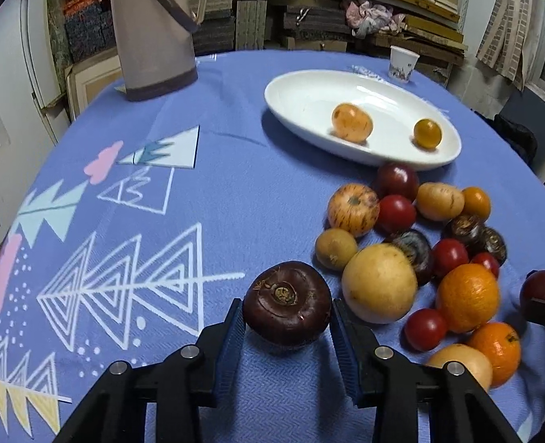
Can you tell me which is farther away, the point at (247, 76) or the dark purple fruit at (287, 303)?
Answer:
The farther one is the point at (247, 76).
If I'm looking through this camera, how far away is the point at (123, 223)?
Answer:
It's 19.4 cm away.
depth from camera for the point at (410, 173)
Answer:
About 18.3 cm.
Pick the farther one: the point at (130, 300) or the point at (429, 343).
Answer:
I'd go with the point at (130, 300).
